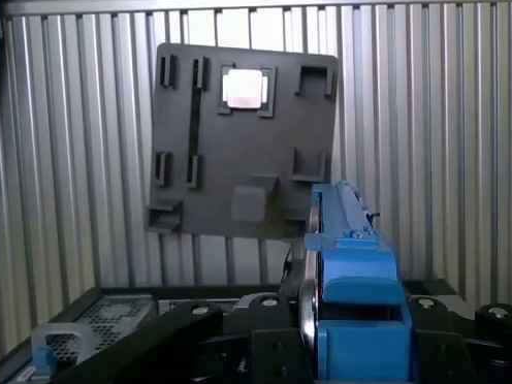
[request] i need the depth for the grey fixture tray
Answer in centimetres. Round it. Tell me briefly.
[reply] It's 46cm away.
[request] Measured side to side, is the grey fixture tray larger than 50cm? (Y/N)
[reply] N
